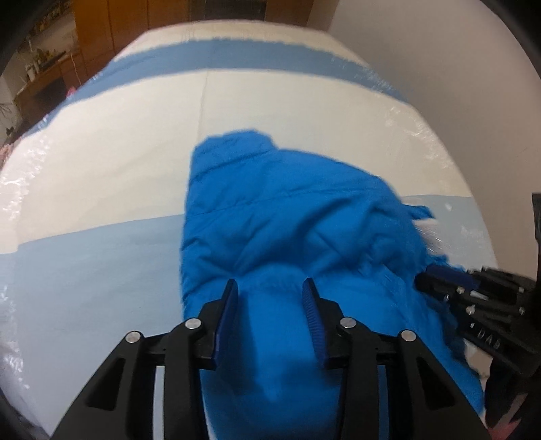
depth check: the surface at 131,125 vs the surface at 311,110, which is farther
A: the surface at 311,110
B: the surface at 131,125
A
depth check: the surface at 346,79 vs the surface at 172,320, which is farther
A: the surface at 346,79
B: the surface at 172,320
A
depth check: the surface at 207,259 vs the surface at 111,180, which is farther
A: the surface at 207,259
B: the surface at 111,180
B
In this picture, how far from the camera is the surface at 297,97?
A: 84.1 cm
B: 18.8 cm
C: 51.0 cm
D: 31.0 cm
D
I'd like to know the distance between the surface at 311,110 and the surface at 111,180.
A: 46.7 cm
B: 31.2 cm
C: 69.9 cm
D: 104.6 cm
B
